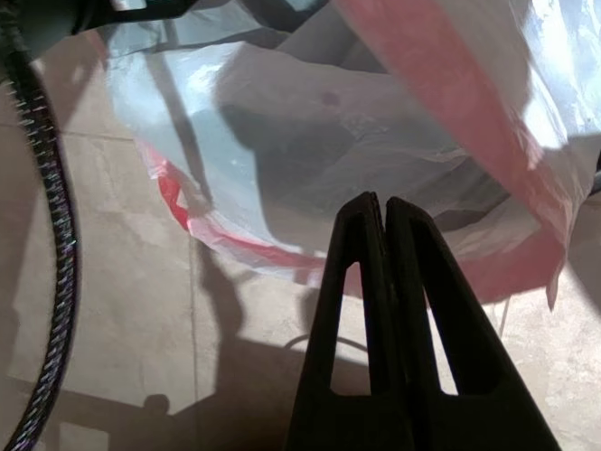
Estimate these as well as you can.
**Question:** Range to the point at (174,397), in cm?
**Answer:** around 67.0 cm

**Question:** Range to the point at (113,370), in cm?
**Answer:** around 68.2 cm

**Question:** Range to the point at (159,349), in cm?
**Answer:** around 65.0 cm

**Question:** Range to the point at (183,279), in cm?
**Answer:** around 60.6 cm

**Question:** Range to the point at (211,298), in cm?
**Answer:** around 60.4 cm

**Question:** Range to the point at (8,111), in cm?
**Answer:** around 59.3 cm

